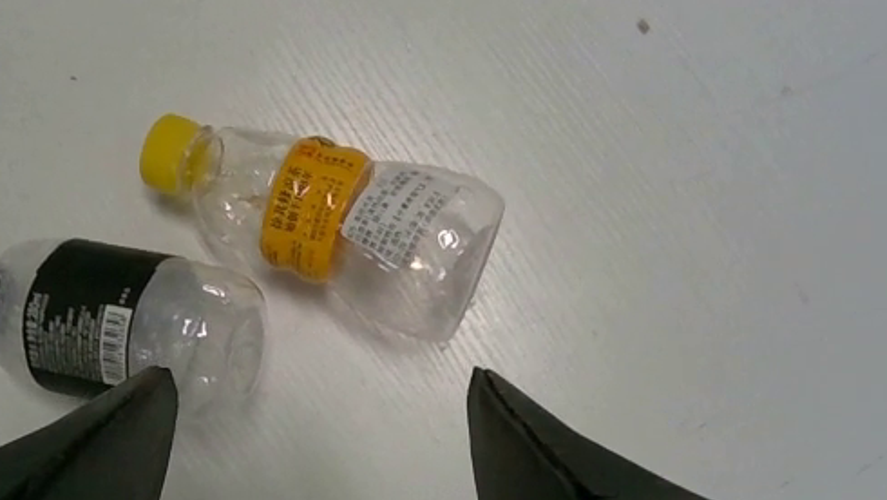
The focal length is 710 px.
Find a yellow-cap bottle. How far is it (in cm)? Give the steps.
Position in the image: (333, 225)
Edges: (141, 156), (481, 269)
Apparent size = sqrt((481 - 141)**2 + (269 - 156)**2) = 358 px
True size ~ 14.2 cm
Depth = focal length * true size / apparent size = 710 * 14.2 / 358 = 28.2 cm
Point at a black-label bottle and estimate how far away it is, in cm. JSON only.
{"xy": [98, 325], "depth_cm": 24.5}
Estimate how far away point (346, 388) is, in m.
0.31
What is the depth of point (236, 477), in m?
0.30
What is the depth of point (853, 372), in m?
0.32
